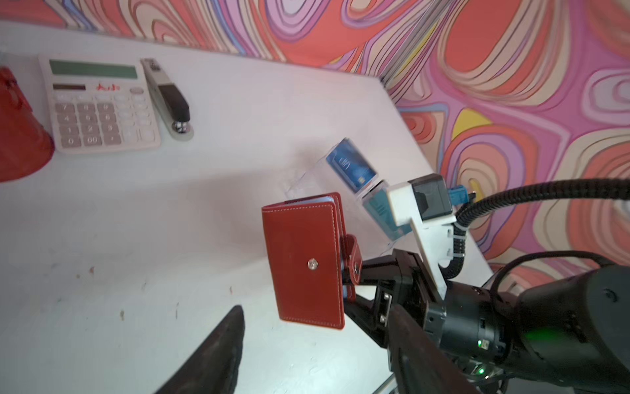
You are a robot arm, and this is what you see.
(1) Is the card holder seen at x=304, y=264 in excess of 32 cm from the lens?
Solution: no
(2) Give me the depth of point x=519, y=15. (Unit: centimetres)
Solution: Point x=519, y=15 has a depth from the camera of 53.9 cm.
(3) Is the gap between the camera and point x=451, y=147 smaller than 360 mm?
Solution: no
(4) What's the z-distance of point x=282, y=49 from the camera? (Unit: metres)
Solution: Point x=282, y=49 appears at a camera distance of 0.615 m.
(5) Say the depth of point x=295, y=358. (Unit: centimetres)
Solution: Seen from the camera, point x=295, y=358 lies at a depth of 32.3 cm.
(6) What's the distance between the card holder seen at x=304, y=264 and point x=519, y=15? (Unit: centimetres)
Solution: The straight-line distance between the card holder seen at x=304, y=264 and point x=519, y=15 is 78.2 cm.
